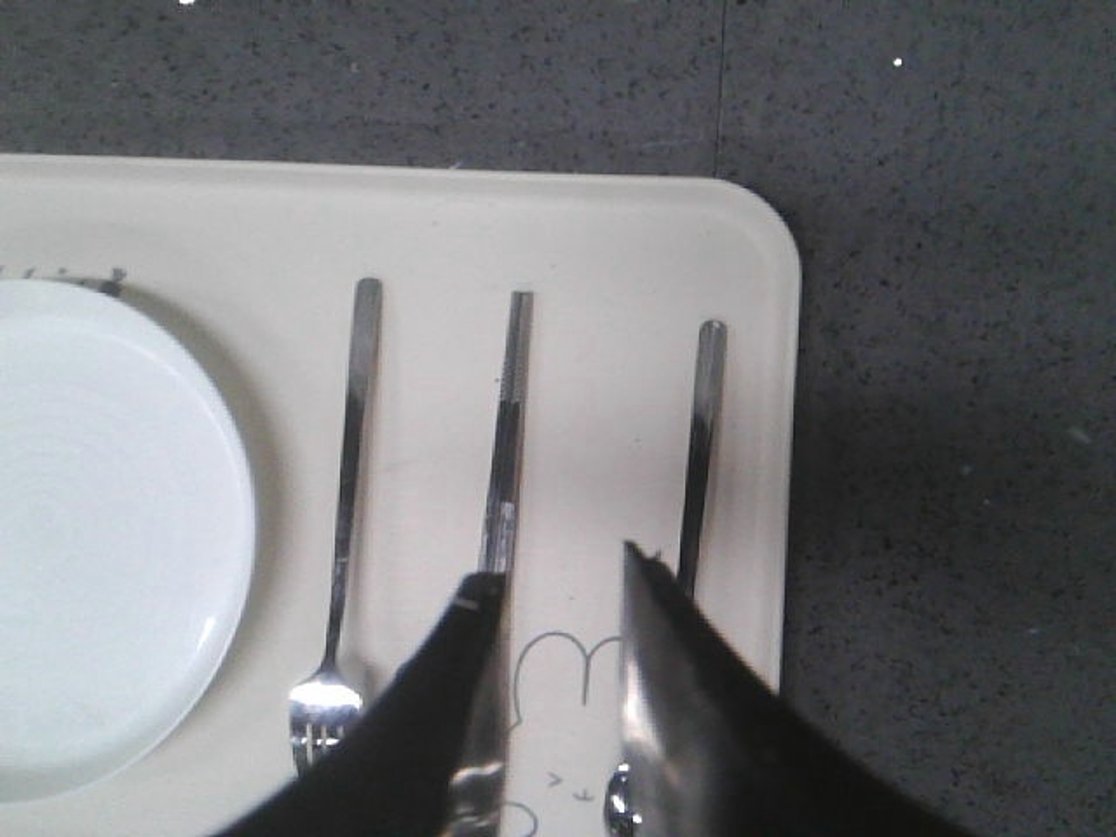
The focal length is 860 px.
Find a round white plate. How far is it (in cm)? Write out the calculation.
Pixel: (126, 487)
Endpoints: (127, 307), (127, 764)
Size in pixels = 764 − 307 = 457 px
Actual size ≈ 15.5 cm
Distance from the camera = focal length × actual size / size in pixels = 860 × 15.5 / 457 = 29.2 cm
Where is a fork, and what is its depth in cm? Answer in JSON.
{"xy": [323, 701], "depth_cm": 29.9}
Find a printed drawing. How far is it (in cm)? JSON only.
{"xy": [564, 679], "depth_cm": 29.3}
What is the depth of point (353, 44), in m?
0.326
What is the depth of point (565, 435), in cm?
30.2
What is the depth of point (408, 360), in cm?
31.0
